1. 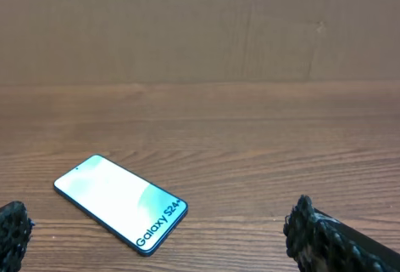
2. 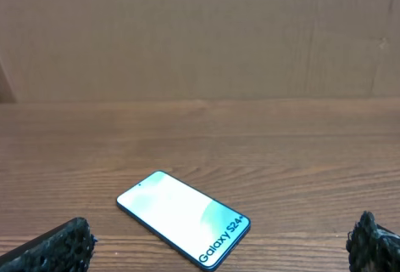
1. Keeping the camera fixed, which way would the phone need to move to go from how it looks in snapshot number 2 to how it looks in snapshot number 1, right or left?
left
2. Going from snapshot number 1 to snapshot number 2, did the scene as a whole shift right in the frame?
yes
